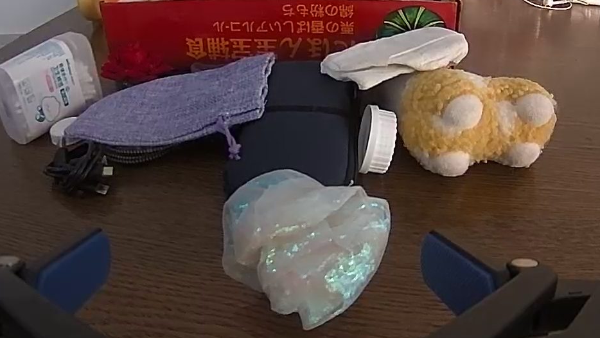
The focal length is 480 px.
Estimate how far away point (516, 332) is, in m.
0.068
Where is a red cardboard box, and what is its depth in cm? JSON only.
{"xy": [285, 4], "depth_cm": 38.6}
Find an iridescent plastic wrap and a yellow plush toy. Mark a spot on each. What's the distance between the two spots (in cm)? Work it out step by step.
Iridescent plastic wrap: pixel (306, 243), depth ≈ 17.1 cm
Yellow plush toy: pixel (457, 118), depth ≈ 24.7 cm
Difference in the image plane ≈ 10.1 cm
Depth difference = 24.7 - 17.1 = 7.6 cm
Distance = √(difference in the image plane² + depth difference²) = √(10.1² + 7.6²) = 12.6 cm
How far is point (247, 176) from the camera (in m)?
0.253
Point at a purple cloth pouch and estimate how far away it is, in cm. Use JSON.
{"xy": [157, 115], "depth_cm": 33.2}
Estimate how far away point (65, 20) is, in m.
0.662
